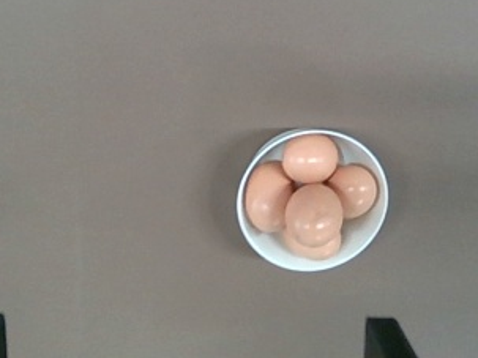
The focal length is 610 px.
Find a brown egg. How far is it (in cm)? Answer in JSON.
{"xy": [351, 183], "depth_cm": 47.1}
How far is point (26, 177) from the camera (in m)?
0.50
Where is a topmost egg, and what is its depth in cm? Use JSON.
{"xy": [309, 153], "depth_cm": 46.4}
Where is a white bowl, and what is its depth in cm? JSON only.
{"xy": [358, 231], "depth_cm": 49.1}
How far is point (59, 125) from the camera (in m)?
0.49
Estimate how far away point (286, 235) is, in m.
0.49
